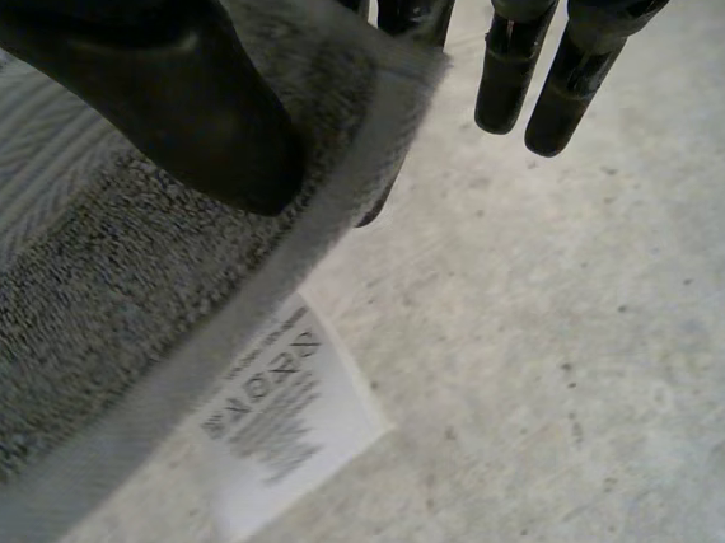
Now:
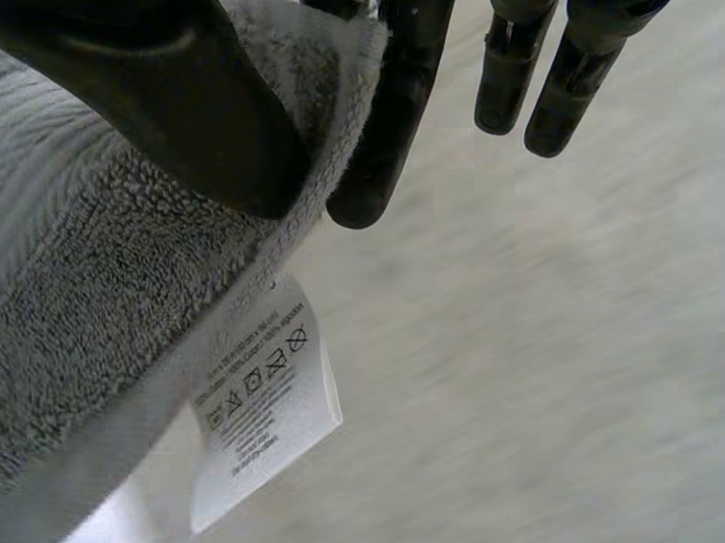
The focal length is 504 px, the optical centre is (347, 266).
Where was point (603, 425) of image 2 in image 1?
[333, 512]
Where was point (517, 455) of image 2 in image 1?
out of view
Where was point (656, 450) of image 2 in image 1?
[377, 537]
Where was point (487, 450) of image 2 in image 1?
[215, 540]
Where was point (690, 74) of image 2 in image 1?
[453, 187]
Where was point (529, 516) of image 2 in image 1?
out of view
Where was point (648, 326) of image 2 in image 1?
[386, 415]
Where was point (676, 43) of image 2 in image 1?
[446, 158]
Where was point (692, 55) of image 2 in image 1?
[457, 171]
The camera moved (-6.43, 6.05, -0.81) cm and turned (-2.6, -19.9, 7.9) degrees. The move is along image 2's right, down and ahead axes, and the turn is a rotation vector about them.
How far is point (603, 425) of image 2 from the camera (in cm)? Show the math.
Same point in image 1: (333, 512)
Lens distortion: small
With the camera's turn undone = (333, 512) rotated by (2.6, 19.9, -7.9) degrees = (547, 486)
Disparity in y = 486 - 425 = 61 px
Pixels from centre = 486 - 266 = 220 px
Depth = (focal length * move down - pixels from centre * move ahead) / disparity = (504 * 6.05 - 220 * (-0.81)) / 61 = (3049.2 - (-178.2)) / 61 = 3227.4 / 61 = 52.9 cm
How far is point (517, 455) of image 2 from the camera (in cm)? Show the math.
Same point in image 1: out of view, so can't triangulate
Estimated depth: about 52.5 cm
